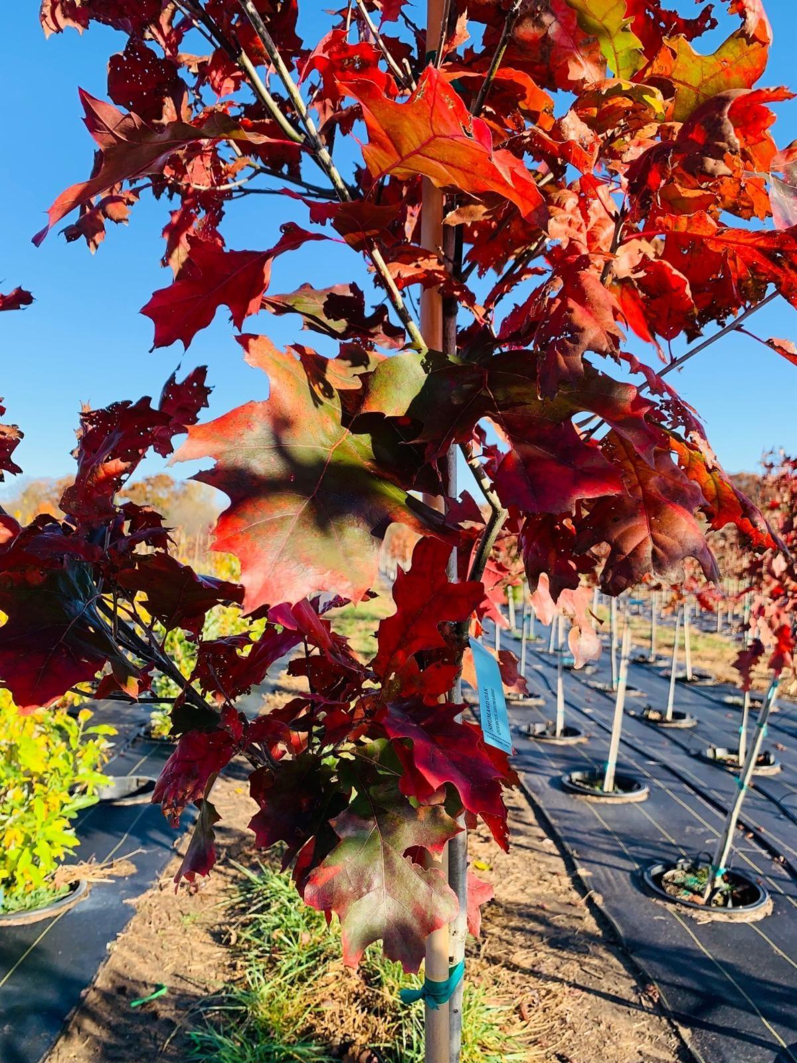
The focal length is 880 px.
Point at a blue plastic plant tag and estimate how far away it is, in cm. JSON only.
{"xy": [491, 699], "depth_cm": 84.5}
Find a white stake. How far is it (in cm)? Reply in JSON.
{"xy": [741, 794], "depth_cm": 267.5}
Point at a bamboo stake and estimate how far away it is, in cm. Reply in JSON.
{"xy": [436, 343], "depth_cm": 86.3}
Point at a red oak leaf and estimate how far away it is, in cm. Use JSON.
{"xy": [301, 489], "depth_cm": 59.9}
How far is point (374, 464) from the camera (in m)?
0.65
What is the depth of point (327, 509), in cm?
59.9
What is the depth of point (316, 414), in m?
0.63
